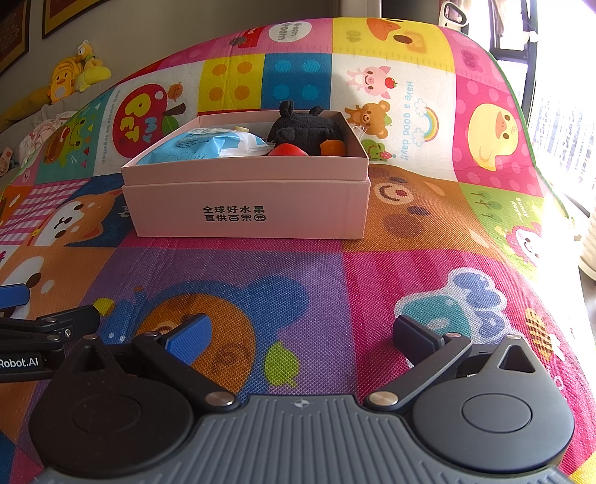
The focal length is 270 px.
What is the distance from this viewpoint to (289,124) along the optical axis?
275mm

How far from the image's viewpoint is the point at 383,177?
317 millimetres

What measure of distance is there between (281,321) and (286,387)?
0.043 m

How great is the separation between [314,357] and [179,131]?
11.25 inches

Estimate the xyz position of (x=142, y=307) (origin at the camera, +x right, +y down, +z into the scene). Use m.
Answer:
(-0.107, 0.038, 0.163)

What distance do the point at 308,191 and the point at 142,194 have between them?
5.14 inches

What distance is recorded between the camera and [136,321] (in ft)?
0.505

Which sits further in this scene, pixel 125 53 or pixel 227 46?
pixel 125 53

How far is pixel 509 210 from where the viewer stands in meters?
0.327

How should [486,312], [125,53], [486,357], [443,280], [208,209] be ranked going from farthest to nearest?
[125,53], [208,209], [443,280], [486,312], [486,357]

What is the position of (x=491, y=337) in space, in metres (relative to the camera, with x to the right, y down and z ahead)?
(0.117, 0.053, 0.136)

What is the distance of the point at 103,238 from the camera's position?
22.7 cm

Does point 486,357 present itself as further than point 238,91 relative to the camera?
No

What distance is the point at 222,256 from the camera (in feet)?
0.675

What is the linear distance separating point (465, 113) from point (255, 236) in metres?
0.389

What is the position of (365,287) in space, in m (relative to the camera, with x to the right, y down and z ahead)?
(0.042, 0.024, 0.179)

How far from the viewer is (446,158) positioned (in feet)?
1.228

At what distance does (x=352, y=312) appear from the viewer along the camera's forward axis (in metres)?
0.163

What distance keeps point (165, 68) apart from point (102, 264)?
0.366m

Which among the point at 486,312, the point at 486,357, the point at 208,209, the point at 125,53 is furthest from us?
the point at 125,53

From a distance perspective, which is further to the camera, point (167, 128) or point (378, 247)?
point (167, 128)

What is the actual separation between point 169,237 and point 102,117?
1.175 ft

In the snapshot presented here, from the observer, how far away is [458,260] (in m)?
0.195
